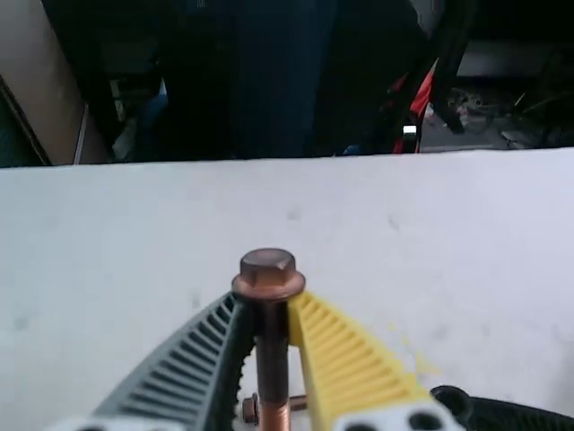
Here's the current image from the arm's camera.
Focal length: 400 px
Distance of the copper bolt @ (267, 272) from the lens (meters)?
0.114 m.
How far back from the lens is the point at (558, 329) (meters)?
0.327 m.
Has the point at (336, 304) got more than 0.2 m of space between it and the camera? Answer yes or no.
Yes.
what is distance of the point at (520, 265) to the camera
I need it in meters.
0.372 m.
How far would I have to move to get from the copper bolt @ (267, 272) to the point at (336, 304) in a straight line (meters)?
0.235 m.
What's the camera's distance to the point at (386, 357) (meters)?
0.091 m.
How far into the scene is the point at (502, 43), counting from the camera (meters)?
2.008 m.
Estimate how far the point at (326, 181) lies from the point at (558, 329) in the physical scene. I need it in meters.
0.253 m.
